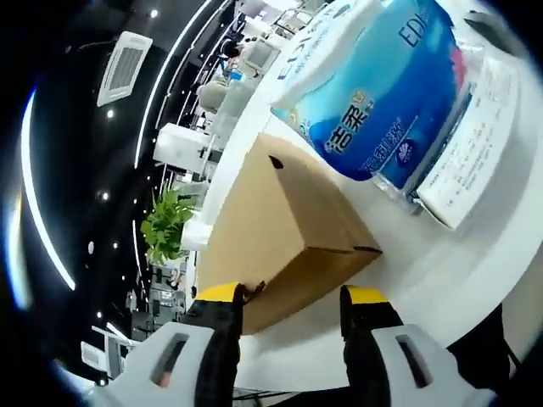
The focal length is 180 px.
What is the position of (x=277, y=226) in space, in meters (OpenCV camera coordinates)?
(-0.005, 0.011, 0.106)

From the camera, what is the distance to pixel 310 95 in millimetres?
73

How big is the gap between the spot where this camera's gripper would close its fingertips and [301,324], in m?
0.107

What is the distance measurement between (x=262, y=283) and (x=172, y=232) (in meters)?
0.727

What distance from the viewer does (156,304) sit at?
404.5cm

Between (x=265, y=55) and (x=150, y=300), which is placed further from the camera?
(x=150, y=300)

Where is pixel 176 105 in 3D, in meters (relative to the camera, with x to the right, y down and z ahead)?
(-3.444, -3.274, 4.252)

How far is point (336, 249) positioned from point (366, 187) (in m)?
0.101

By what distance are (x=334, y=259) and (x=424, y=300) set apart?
0.085 metres

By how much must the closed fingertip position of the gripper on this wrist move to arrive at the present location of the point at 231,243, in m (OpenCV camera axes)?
(-0.065, -0.020, 0.043)

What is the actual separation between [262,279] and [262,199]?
5.9 cm

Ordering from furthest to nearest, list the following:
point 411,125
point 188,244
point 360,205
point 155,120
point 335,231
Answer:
point 155,120 > point 188,244 > point 360,205 > point 335,231 > point 411,125

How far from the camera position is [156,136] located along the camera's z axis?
12.976ft

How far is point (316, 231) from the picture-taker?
0.095 metres

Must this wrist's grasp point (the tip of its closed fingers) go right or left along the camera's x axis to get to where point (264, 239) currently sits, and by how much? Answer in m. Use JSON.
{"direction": "left", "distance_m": 0.025}

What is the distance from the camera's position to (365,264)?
0.136 metres

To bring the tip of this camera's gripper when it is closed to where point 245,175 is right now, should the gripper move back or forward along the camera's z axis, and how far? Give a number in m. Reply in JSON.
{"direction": "forward", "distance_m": 0.059}

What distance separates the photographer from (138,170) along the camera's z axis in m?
3.633

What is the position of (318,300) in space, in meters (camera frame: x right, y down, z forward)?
(0.038, 0.103, 0.178)

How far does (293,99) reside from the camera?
8.3 cm

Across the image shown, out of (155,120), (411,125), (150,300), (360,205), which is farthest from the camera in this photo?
(150,300)

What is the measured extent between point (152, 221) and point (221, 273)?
26.72 inches

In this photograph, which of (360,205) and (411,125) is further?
(360,205)

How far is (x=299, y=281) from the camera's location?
0.112 metres

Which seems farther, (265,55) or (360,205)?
(265,55)

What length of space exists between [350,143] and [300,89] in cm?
3.8

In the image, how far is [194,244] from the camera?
2.429 feet
